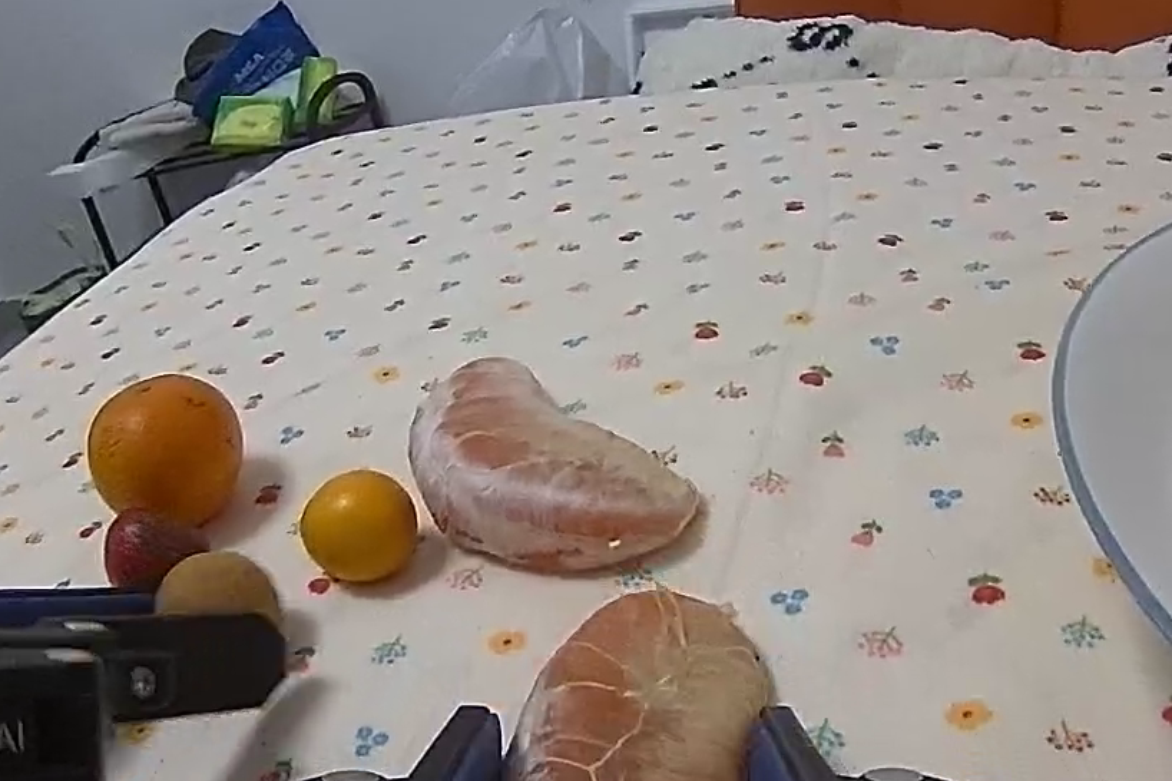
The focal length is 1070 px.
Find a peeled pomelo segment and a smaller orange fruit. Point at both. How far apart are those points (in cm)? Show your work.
Peeled pomelo segment: at (530, 485), depth ≈ 21.4 cm
Smaller orange fruit: at (356, 523), depth ≈ 22.0 cm
Gap across the image ≈ 3.8 cm
Depth gap = 22.0 - 21.4 = 0.6 cm
Straight-line distance = √(gap across the image² + depth gap²) = √(3.8² + 0.6²) = 3.8 cm
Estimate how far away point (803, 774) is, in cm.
10.8
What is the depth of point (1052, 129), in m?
0.376
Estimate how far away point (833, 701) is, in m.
0.178
